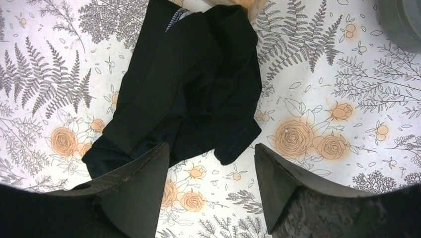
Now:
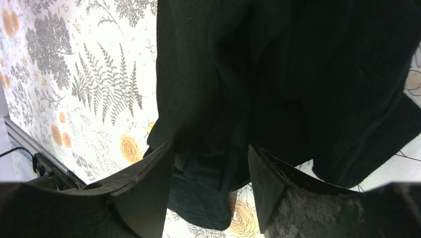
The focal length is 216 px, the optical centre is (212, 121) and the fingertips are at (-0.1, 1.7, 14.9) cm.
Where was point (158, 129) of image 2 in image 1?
[113, 125]
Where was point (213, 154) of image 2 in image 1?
[158, 143]
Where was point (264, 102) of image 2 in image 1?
[193, 115]
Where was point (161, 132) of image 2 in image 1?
[116, 127]
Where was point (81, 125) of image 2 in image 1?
out of view
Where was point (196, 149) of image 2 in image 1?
[145, 139]
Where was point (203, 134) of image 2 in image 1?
[152, 130]
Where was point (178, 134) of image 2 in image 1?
[132, 128]
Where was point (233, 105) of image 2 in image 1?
[174, 114]
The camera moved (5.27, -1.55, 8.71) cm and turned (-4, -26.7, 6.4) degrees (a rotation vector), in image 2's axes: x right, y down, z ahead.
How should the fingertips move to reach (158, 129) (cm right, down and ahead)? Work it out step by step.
Same point in image 1: (113, 125)
Lens distortion: small
Without the rotation = (113, 125) rotated by (4, 26.7, -6.4) degrees = (220, 115)
Parallax in x = 220 - 158 = 62 px
Pixels from centre = 220 - 212 = 8 px
Depth = (focal length * move right - pixels from centre * move ahead) / parallax = (216 * 5.27 - 8 * 8.71) / 62 = (1138.32 - 69.68) / 62 = 1068.64 / 62 = 17.2 cm
Right of the camera = (x - centre x) * depth / focal length = (158 - 212) * 17.2 / 216 = -4.3 cm
Down from the camera = (y - centre y) * depth / focal length = (129 - 121) * 17.2 / 216 = 0.6 cm
Offset = (right, down, depth) - fingertips = (-4.3, 0.6, 17.2) - (-0.1, 1.7, 14.9) = (-4.2, -1.1, 2.3) cm
Is that point where the fingertips would close? no
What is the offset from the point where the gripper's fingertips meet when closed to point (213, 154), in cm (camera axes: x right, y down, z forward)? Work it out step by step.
Same point in image 1: (158, 143)
Lens distortion: small
Without the rotation = (158, 143) rotated by (4, 26.7, -6.4) degrees = (262, 128)
Parallax in x = 262 - 213 = 49 px
Pixels from centre = 262 - 212 = 50 px
Depth = (focal length * move right - pixels from centre * move ahead) / parallax = (216 * 5.27 - 50 * 8.71) / 49 = (1138.32 - 435.5) / 49 = 702.82 / 49 = 14.3 cm
Right of the camera = (x - centre x) * depth / focal length = (213 - 212) * 14.3 / 216 = 0.1 cm
Down from the camera = (y - centre y) * depth / focal length = (154 - 121) * 14.3 / 216 = 2.2 cm
Offset = (right, down, depth) - fingertips = (0.1, 2.2, 14.3) - (-0.1, 1.7, 14.9) = (0.2, 0.5, -0.6) cm
Is that point where the fingertips would close? yes
